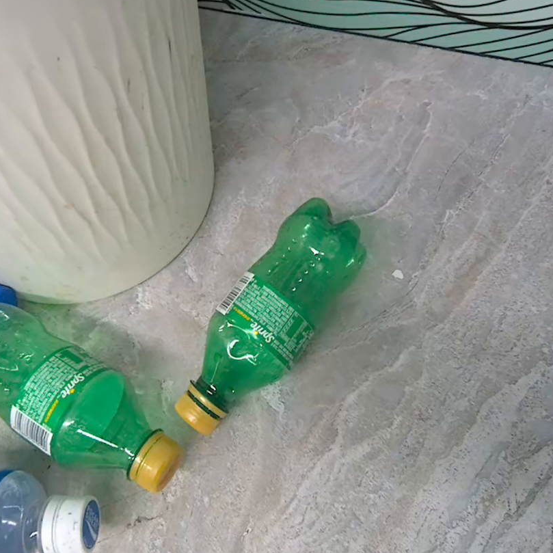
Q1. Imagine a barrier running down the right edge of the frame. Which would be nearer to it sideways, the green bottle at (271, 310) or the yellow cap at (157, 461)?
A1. the green bottle

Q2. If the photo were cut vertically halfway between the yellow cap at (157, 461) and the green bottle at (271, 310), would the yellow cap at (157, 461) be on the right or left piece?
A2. left

